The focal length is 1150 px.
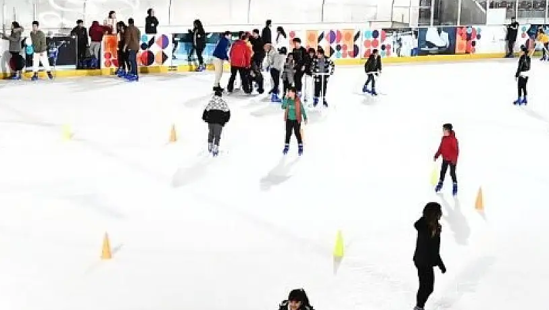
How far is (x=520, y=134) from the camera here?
70.6 feet

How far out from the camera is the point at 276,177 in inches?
689

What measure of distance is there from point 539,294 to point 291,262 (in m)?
2.84

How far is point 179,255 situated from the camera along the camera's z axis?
44.3 ft

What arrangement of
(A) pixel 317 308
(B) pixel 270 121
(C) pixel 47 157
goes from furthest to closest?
(B) pixel 270 121
(C) pixel 47 157
(A) pixel 317 308

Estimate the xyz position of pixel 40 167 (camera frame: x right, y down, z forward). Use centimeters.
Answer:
(-359, 19, 1769)

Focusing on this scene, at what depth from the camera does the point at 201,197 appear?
53.2ft

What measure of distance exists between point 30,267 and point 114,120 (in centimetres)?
913

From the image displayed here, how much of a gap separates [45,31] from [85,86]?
2895 mm

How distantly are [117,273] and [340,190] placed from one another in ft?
16.4

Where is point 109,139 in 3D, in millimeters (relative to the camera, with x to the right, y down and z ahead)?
(-2843, -266, 19921)

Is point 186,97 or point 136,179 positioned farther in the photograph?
point 186,97

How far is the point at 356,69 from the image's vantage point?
3084 centimetres

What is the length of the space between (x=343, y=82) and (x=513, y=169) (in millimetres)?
10003

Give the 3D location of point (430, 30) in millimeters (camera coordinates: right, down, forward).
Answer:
(4523, -3622, 33644)

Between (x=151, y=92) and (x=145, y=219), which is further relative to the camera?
(x=151, y=92)

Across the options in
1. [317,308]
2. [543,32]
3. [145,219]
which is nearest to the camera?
[317,308]

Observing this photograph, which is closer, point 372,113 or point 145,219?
point 145,219

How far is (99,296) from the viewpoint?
11.9 m

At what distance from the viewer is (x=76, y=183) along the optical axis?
16.8 metres

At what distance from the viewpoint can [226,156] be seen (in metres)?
18.8

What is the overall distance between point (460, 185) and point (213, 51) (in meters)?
12.7

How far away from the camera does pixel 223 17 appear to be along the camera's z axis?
103 ft
